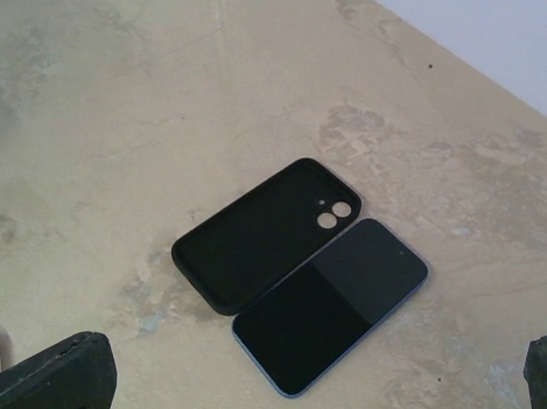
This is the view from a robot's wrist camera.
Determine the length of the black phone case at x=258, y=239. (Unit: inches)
6.0 inches, roughly.
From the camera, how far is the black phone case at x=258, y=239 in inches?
Maybe 14.4 inches.
